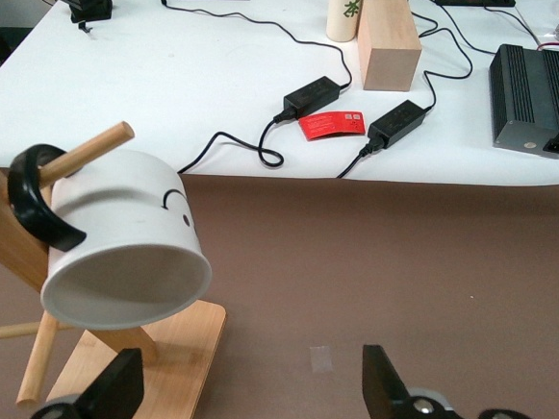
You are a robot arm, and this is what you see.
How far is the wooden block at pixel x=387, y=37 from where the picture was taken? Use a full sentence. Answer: The camera's distance to the wooden block at pixel x=387, y=37 comes out to 707 mm.
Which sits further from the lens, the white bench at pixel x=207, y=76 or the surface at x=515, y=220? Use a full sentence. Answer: Seen from the camera, of the surface at x=515, y=220 and the white bench at pixel x=207, y=76 the further one is the white bench at pixel x=207, y=76.
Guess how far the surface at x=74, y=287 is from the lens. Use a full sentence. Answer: The camera depth at the surface at x=74, y=287 is 228 mm.
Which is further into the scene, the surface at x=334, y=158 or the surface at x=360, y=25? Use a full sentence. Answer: Comparing the surface at x=360, y=25 and the surface at x=334, y=158, the more distant object is the surface at x=360, y=25.
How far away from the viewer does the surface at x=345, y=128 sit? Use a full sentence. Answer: In this image, the depth of the surface at x=345, y=128 is roughly 675 mm.
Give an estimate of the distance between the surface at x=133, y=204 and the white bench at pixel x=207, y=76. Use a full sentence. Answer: The Euclidean distance from the surface at x=133, y=204 to the white bench at pixel x=207, y=76 measures 635 mm.
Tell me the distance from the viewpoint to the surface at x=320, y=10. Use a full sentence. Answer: The depth of the surface at x=320, y=10 is 953 mm.
